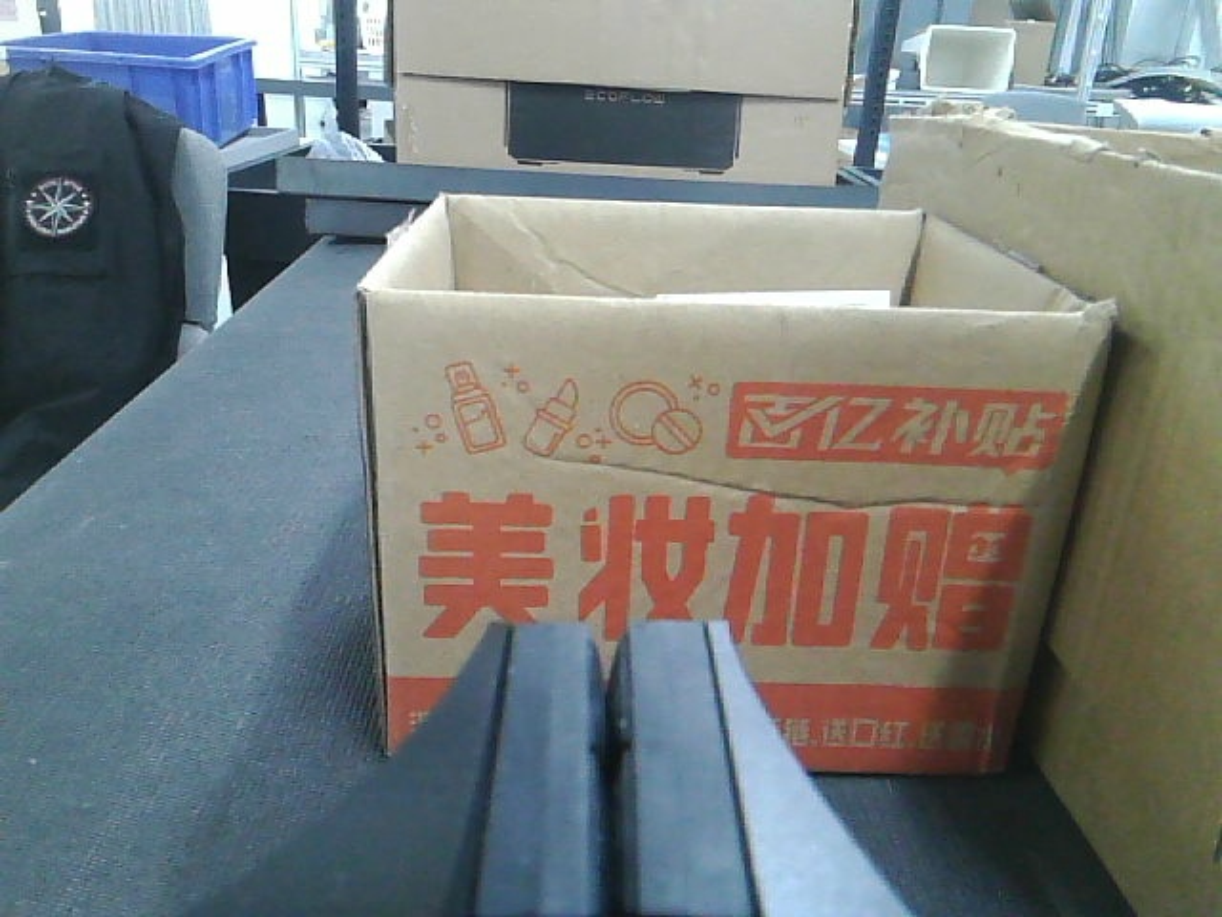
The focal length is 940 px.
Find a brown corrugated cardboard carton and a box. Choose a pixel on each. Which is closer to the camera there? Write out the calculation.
Brown corrugated cardboard carton: pixel (732, 46), depth ≈ 100.8 cm
Box: pixel (837, 478), depth ≈ 28.1 cm
Depths: 28.1 < 100.8
Answer: box
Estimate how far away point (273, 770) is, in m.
0.31
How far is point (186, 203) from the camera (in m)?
1.10
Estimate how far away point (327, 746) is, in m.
0.32
